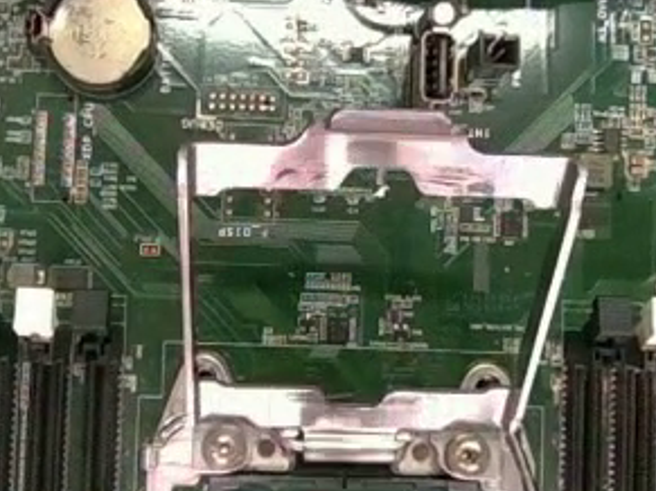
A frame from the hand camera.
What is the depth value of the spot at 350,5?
about 18 centimeters
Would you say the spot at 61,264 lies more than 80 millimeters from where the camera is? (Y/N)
Y
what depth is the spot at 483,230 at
about 18 centimeters
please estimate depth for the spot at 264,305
about 18 centimeters
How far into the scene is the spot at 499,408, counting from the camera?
about 17 centimeters
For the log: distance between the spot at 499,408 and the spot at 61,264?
about 9 centimeters
